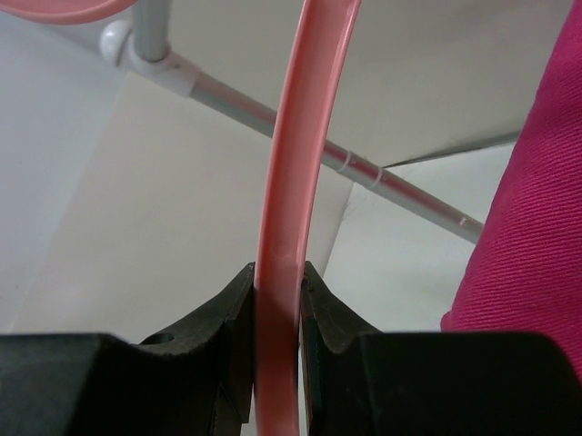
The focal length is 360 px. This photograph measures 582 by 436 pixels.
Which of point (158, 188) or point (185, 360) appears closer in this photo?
point (185, 360)

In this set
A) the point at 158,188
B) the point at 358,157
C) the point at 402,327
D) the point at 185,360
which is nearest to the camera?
the point at 185,360

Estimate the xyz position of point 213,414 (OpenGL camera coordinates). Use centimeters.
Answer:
(-1.4, -3.5, -6.4)

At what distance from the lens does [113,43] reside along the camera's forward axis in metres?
0.225

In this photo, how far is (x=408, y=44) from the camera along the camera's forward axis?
43.4cm

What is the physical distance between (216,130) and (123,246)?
32.4cm

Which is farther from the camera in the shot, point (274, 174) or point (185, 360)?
point (274, 174)

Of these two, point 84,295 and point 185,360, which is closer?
point 185,360

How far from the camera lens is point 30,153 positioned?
72.9 centimetres

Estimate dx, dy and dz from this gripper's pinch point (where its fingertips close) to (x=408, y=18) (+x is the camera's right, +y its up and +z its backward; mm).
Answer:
(135, 245, -248)

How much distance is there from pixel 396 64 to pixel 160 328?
2.313ft

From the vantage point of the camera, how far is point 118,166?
74.8 centimetres

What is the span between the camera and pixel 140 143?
757 millimetres

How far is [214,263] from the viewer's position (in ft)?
2.705

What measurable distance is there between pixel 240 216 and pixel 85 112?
1.304 feet

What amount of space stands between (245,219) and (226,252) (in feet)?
0.283

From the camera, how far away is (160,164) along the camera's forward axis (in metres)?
0.773

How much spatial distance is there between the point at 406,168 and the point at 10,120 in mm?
808

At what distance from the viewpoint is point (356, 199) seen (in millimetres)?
876

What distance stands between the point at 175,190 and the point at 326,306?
74.8 centimetres

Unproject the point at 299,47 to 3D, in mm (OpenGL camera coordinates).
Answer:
(2, 47, -97)

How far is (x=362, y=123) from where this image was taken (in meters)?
0.673

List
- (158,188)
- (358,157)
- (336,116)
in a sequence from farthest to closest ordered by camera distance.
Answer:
(158,188), (336,116), (358,157)

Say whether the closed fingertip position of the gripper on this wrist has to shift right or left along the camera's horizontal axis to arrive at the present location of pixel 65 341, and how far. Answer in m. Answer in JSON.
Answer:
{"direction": "left", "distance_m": 0.016}

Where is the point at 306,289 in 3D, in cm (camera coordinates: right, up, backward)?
(0.4, -2.1, -10.8)

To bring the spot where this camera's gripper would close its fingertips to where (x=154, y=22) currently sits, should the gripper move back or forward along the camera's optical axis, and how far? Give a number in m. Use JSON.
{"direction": "forward", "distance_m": 0.038}

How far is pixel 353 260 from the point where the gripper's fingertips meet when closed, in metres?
0.657
